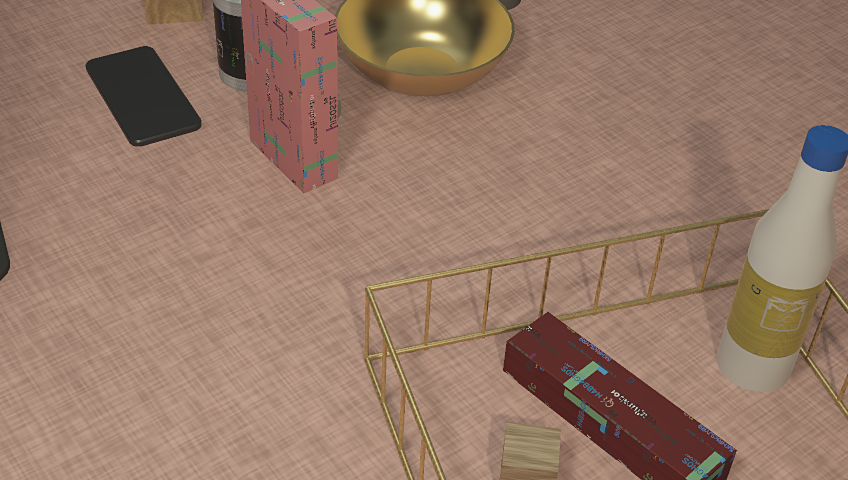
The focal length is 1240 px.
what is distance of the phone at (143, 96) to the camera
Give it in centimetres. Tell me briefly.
121.5 centimeters or so.

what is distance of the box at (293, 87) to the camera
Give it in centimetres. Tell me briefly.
106.0 centimeters or so.

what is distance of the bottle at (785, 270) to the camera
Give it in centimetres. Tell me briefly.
89.2 centimeters or so.

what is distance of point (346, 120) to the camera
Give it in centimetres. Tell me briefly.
121.4 centimeters or so.

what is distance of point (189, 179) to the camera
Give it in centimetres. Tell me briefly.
113.9 centimeters or so.

